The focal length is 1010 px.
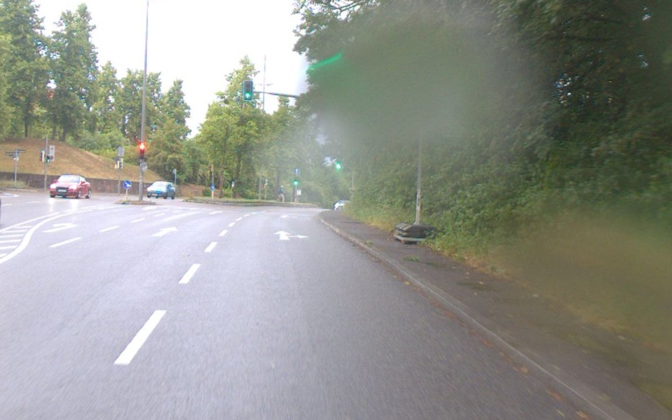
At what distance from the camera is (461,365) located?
815 cm

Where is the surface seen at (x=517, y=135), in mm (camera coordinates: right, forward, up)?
(3120, 17497, 1230)

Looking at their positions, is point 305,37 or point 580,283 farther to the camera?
point 305,37

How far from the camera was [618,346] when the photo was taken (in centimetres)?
892

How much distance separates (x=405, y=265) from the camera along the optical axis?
52.3 feet

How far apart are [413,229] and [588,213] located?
810cm

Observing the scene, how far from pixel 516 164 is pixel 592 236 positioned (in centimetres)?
443

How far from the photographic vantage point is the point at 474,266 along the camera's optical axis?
16314 mm

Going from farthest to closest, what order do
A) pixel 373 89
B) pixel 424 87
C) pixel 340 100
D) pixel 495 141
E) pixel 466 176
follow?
pixel 340 100 > pixel 373 89 > pixel 424 87 > pixel 466 176 > pixel 495 141

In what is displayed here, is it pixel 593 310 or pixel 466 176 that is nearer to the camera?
pixel 593 310

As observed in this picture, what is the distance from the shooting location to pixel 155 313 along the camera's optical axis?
10.7 m

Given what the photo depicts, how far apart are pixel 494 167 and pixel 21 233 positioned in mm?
11361

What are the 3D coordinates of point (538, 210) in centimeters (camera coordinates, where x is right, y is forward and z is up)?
(314, 1589, 0)

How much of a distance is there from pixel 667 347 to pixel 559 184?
773 cm

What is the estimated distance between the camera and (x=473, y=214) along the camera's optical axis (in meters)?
20.3

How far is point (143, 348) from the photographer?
8.51 m

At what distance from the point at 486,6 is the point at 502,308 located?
18.5 feet

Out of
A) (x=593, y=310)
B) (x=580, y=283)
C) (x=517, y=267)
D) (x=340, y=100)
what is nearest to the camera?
(x=593, y=310)

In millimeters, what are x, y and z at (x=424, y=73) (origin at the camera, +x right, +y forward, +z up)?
(2046, 23231, 3004)

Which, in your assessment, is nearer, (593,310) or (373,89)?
(593,310)

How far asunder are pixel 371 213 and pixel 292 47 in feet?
42.7

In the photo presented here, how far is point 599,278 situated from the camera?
35.0 feet

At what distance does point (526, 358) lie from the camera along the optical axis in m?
8.42
